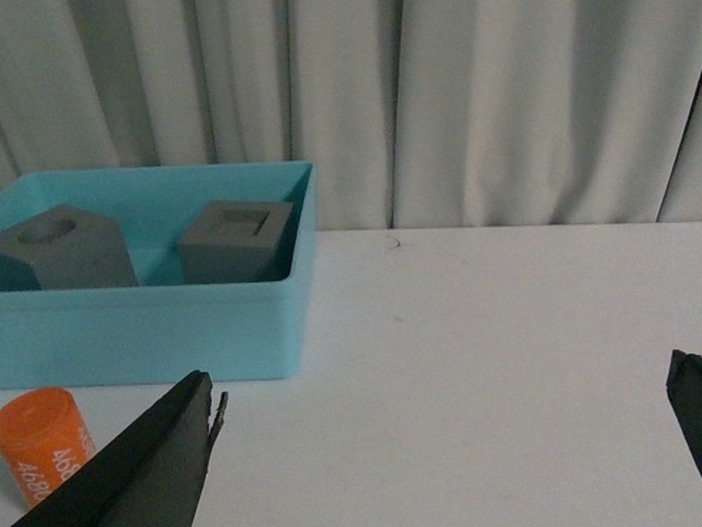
**Question:** Check whether the distance from the camera to point (459, 110) is below 1000 millimeters.
**Answer:** yes

**Question:** Does point (682, 208) appear deeper in the image than point (40, 462)?
**Answer:** yes

**Question:** Determine whether point (533, 34) is positioned at a distance of less than 1000 millimeters from the camera.
**Answer:** yes

